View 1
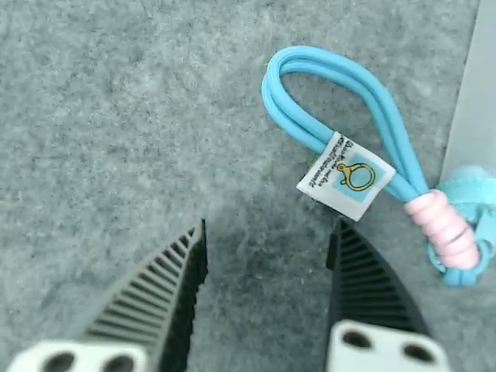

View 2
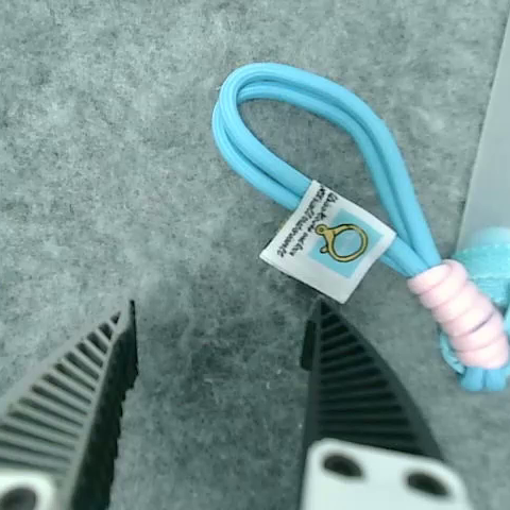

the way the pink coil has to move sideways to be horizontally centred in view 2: left.
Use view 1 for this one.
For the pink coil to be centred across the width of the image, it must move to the left.
